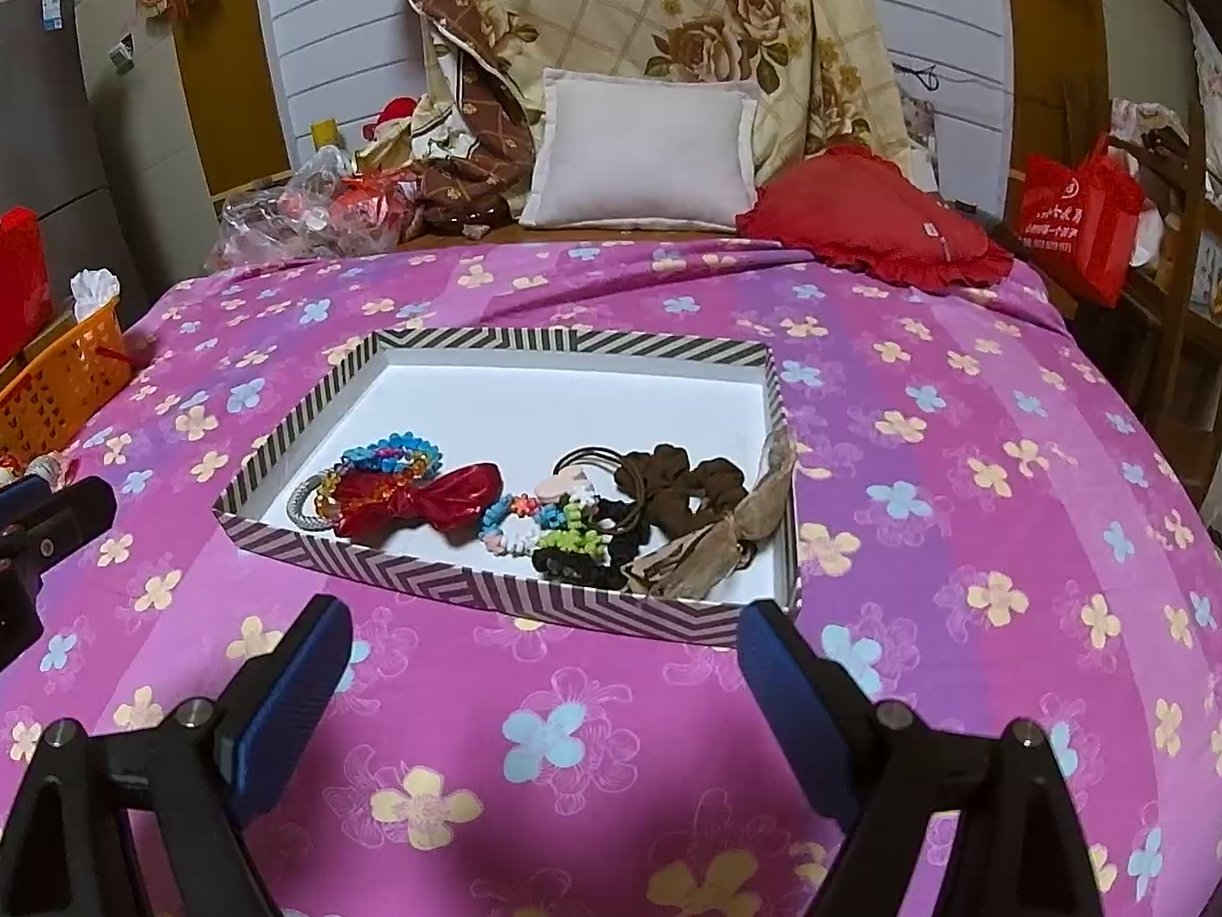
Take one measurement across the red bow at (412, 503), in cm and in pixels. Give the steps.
Physical span ≈ 9.2 cm
Opposite edges: (340, 507), (498, 499)
Span in pixels = √((498 − 340)² + (507 − 499)²) = 158 px
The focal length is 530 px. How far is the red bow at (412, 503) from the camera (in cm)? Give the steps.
Depth = focal length × physical span ÷ span in pixels = 530 × 9.2 ÷ 158 = 30.9 cm
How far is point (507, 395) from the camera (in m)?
0.399
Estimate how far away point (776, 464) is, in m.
0.250
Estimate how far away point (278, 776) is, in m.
0.071
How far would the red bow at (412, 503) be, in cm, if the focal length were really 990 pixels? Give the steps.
Depth = focal length × physical span ÷ span in pixels = 990 × 9.2 ÷ 158 = 57.6 cm
